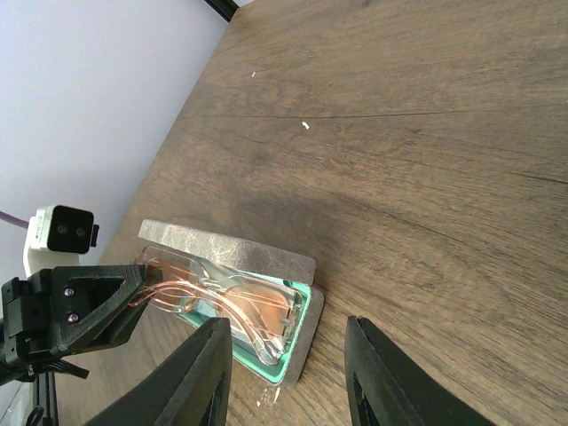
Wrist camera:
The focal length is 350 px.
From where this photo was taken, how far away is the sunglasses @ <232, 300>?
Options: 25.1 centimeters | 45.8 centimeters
25.1 centimeters
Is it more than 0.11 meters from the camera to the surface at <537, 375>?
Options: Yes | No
Yes
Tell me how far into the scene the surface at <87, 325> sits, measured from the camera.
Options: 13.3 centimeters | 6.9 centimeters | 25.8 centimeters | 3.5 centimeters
25.8 centimeters
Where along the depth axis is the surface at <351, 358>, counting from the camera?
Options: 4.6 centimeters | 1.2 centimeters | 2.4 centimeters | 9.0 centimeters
9.0 centimeters
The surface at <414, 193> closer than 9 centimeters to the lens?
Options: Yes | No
No
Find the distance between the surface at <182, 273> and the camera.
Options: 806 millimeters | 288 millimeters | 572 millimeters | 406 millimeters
288 millimeters
